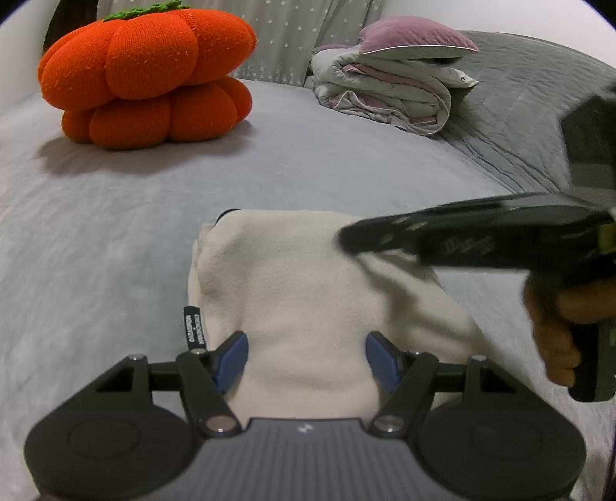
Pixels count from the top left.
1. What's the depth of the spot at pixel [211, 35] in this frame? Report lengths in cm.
The depth is 26.8 centimetres.
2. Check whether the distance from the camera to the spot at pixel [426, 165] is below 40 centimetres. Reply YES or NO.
NO
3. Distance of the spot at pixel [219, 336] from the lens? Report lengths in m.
It's 0.145 metres away.
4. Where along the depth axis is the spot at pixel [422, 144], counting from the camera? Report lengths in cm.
The depth is 79.6 centimetres.
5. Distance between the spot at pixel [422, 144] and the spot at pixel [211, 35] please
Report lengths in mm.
Roughly 728 millimetres.
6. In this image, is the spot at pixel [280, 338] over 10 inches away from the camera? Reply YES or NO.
NO
